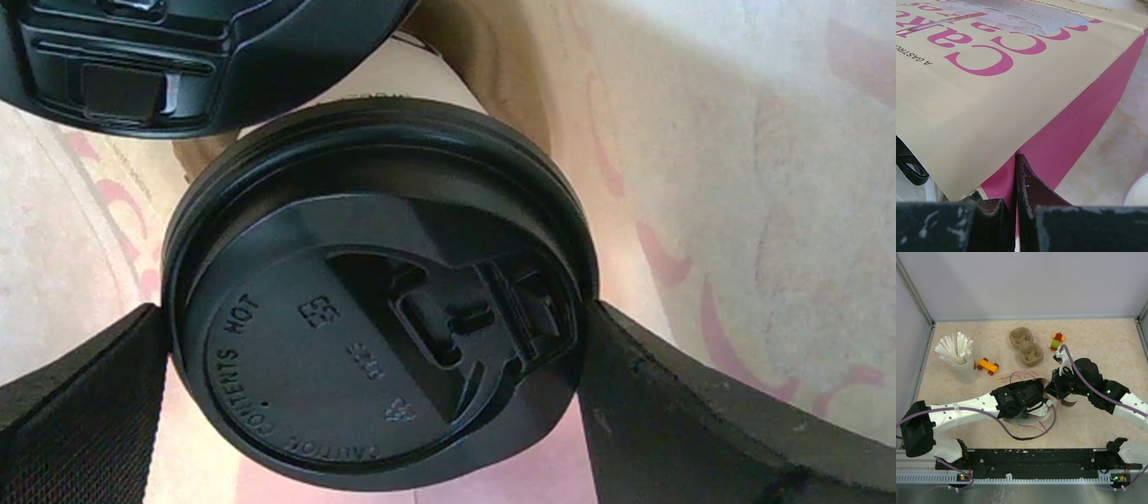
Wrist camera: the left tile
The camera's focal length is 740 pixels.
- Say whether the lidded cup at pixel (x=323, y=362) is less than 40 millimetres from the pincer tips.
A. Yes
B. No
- A. Yes
